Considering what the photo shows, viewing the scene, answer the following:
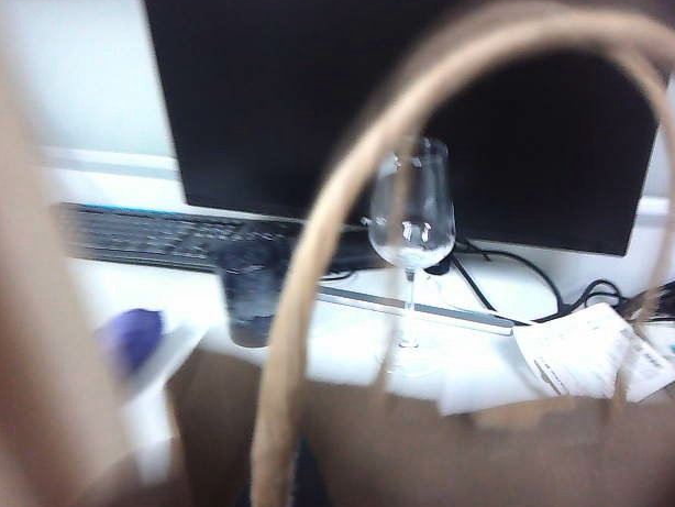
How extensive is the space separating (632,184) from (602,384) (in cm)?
19.1

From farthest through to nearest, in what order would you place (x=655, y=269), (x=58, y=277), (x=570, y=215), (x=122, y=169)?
(x=122, y=169)
(x=655, y=269)
(x=570, y=215)
(x=58, y=277)

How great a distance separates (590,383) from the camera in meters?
0.479

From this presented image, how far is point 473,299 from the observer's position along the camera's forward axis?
60.2 centimetres

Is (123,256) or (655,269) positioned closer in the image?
(655,269)

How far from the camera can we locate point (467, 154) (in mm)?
506

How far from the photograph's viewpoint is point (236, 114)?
0.588 metres

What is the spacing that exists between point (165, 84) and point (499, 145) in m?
0.395

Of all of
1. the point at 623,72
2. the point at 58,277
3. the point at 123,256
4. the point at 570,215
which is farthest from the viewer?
the point at 123,256

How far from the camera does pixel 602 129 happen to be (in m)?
0.446

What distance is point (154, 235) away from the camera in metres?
0.747

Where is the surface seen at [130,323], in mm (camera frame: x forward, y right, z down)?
(529, -218, 74)

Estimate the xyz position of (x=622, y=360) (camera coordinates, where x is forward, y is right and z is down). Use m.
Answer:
(0.512, 0.290, 0.108)

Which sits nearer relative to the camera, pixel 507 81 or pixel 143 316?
pixel 507 81

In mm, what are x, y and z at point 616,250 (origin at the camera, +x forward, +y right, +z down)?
(505, 280, -3)

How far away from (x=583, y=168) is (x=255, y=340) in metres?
0.370

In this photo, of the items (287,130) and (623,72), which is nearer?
(623,72)

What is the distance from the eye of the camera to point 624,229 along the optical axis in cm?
49.0

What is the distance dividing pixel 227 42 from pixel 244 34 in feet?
0.082

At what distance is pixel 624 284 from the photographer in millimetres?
641

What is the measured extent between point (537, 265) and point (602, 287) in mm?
81

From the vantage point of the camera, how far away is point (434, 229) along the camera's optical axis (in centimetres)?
44.5

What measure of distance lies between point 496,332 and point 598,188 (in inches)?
7.14
